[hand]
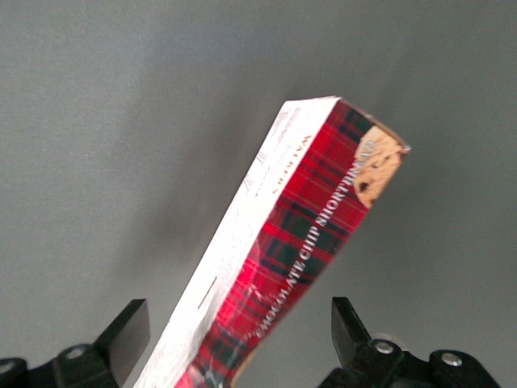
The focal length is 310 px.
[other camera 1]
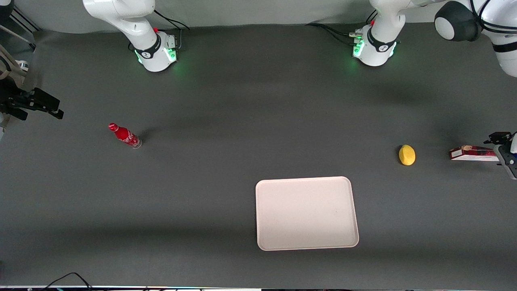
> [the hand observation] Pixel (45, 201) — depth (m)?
0.193
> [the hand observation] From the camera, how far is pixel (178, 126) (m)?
0.198
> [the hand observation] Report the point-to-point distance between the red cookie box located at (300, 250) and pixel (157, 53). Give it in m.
0.144
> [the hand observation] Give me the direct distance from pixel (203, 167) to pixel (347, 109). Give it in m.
0.119
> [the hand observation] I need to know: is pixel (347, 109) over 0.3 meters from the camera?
no
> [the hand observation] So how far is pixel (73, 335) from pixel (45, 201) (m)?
0.100
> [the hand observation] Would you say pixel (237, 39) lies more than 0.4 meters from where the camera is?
no
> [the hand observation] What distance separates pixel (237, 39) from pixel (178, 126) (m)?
0.064
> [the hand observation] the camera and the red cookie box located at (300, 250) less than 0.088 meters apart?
no
